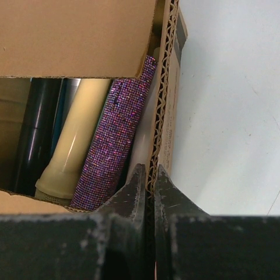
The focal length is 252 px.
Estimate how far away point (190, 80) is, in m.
0.315
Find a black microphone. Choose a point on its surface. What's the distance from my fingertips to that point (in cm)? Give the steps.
Where the fingertips would meet: at (150, 169), depth: about 14.9 cm
Black microphone: at (36, 137), depth: about 29.8 cm
Forward = object depth - fingertip depth = 29.8 - 14.9 = 14.9 cm
Right of the fingertips: about -13.7 cm
Down from the fingertips: about -2.2 cm
Straight-line distance = sqrt(forward^2 + right^2 + down^2) = sqrt(14.9^2 + (-13.7)^2 + (-2.2)^2) = 20.4 cm
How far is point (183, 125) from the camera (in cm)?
31.8
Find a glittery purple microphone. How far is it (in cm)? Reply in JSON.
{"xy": [115, 140], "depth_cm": 25.1}
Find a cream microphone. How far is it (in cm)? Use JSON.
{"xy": [74, 134], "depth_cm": 26.9}
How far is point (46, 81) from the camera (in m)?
0.301
